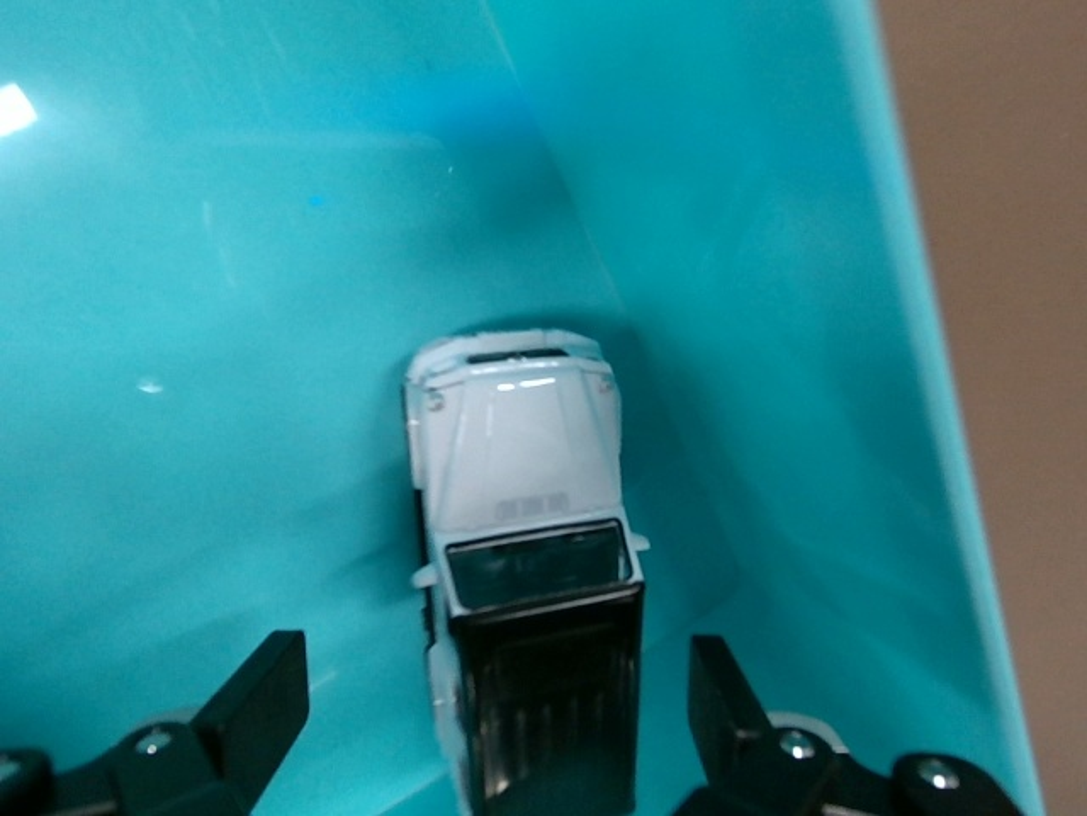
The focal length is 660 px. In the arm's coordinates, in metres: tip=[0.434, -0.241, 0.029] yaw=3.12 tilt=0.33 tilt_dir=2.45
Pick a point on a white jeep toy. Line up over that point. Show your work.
White jeep toy: pixel (523, 563)
Spot straight below the gripper: (504, 650)
Gap right in the image ~ 0.003 m
Gap up in the image ~ 0.030 m
Image right, in the arm's axes = (cos(yaw), sin(yaw)) = (cos(3.12), sin(3.12)) = (-1.000, 0.022)
Image up, in the arm's axes = (-sin(yaw), cos(yaw)) = (-0.022, -1.000)
Move = gap right * image right + gap up * image up = 0.003 * (-1.000, 0.022) + 0.030 * (-0.022, -1.000) = (-0.004, -0.030) m
Goal = tip + move = (0.434, -0.241) + (-0.004, -0.030) = (0.430, -0.271) m
Distance to move = sqrt((-0.004)**2 + (-0.030)**2) = 0.030 m
Lined up before moving (within 0.02 m)? 0.030 >= 0.02, so no
